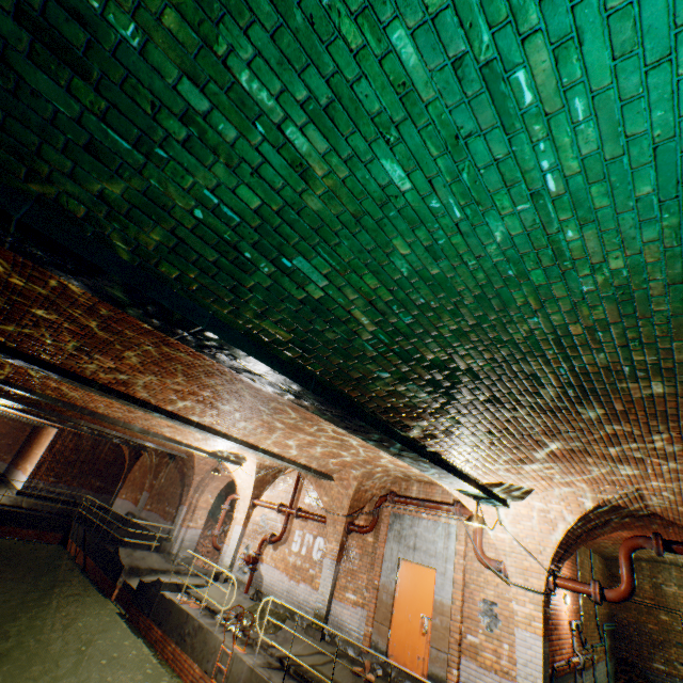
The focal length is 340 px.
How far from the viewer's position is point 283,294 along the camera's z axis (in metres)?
2.58

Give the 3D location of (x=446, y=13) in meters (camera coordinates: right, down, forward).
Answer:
(0.36, -1.13, 1.17)

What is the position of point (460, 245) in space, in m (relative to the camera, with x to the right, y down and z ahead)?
(0.71, -0.57, 2.03)

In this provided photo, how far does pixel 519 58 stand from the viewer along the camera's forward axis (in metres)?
1.23

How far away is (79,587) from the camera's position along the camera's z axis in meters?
15.0

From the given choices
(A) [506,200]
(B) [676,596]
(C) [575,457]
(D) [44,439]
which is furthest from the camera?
(D) [44,439]

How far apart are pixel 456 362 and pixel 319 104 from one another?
2349 mm

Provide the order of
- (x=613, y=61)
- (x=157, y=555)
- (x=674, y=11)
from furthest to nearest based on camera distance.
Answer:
(x=157, y=555) → (x=613, y=61) → (x=674, y=11)

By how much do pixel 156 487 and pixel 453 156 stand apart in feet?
76.8

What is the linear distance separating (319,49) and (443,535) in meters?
9.81

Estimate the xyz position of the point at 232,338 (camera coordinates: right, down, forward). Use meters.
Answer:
(-0.94, -0.02, 2.92)

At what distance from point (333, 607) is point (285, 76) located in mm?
11830

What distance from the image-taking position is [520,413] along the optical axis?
385 centimetres

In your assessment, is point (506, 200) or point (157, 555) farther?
point (157, 555)

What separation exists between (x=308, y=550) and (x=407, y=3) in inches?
500

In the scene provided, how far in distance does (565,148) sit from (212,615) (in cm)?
1347

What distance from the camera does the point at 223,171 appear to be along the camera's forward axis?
1841mm

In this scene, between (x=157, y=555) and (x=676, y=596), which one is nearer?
(x=676, y=596)

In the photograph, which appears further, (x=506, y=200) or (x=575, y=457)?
(x=575, y=457)

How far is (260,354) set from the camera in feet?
10.2

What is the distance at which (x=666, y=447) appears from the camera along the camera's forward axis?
3797mm

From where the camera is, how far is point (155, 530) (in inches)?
691

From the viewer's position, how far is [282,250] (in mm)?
2248
